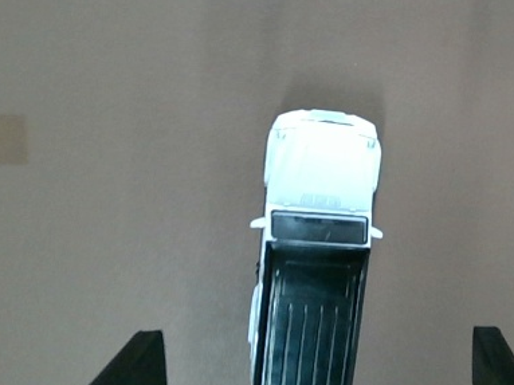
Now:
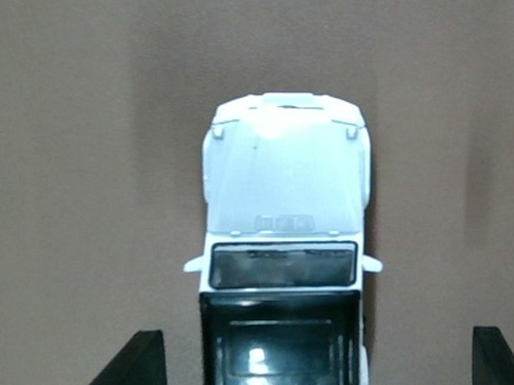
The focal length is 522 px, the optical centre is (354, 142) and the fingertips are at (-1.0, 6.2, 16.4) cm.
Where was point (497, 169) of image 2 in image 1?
[467, 177]
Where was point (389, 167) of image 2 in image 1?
[390, 168]
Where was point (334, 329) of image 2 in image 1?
[351, 271]
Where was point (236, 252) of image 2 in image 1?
[288, 217]
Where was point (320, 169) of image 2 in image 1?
[347, 166]
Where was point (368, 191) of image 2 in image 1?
[376, 184]
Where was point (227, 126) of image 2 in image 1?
[287, 131]
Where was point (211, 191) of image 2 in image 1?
[272, 174]
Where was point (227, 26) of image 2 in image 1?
[285, 58]
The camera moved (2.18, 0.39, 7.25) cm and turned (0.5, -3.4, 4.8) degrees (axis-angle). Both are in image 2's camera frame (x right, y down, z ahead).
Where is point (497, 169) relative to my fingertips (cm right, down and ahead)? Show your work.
Same point in image 1: (467, 177)
Lens distortion: small
Corrected for the turn = (467, 177) rotated by (-0.5, 3.4, -4.8) degrees = (503, 171)
Disparity in x = 503 - 497 = 6 px, too small to triangulate
Depth ≈ 18.6 cm
Right of the camera = (x - centre x) · depth / focal length = (497 - 354) · 18.6 / 522 = 5.1 cm
Down from the camera = (y - centre y) · depth / focal length = (169 - 142) · 18.6 / 522 = 1.0 cm
Offset = (right, down, depth) - fingertips = (5.1, 1.0, 18.6) - (-1.0, 6.2, 16.4) = (6.1, -5.2, 2.2) cm
Between the fingers? no
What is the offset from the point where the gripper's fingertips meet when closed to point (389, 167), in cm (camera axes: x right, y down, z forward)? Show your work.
Same point in image 1: (390, 168)
Lens distortion: small
Corrected for the turn = (390, 168) rotated by (-0.5, 3.4, -4.8) degrees = (424, 168)
Disparity in x = 424 - 389 = 35 px
Pixels from centre = 424 - 354 = 70 px
Depth = (focal length · move right - pixels from centre · move ahead) / disparity = (522 · 2.18 - 70 · 7.25) / 35 = (1137.96 - 507.5) / 35 = 630.46 / 35 = 18.0 cm
Right of the camera = (x - centre x) · depth / focal length = (389 - 354) · 18.0 / 522 = 1.2 cm
Down from the camera = (y - centre y) · depth / focal length = (167 - 142) · 18.0 / 522 = 0.9 cm
Offset = (right, down, depth) - fingertips = (1.2, 0.9, 18.0) - (-1.0, 6.2, 16.4) = (2.2, -5.3, 1.6) cm
Between the fingers? no
